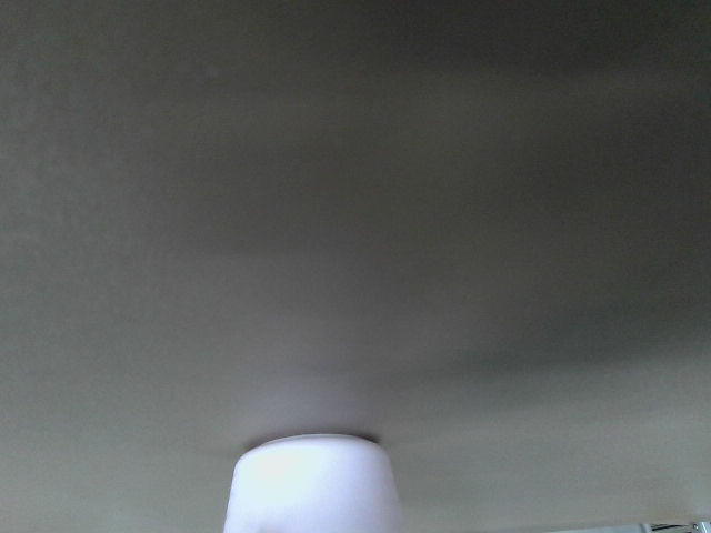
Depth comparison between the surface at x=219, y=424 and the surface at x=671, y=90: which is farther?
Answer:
surface at x=219, y=424
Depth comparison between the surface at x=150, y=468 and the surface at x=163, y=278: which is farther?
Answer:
surface at x=150, y=468
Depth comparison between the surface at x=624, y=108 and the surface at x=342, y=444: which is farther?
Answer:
surface at x=342, y=444
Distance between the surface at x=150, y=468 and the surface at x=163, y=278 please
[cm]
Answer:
15.4
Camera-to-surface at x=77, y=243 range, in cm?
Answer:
7.6
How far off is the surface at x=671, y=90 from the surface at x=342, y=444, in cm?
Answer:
14.6
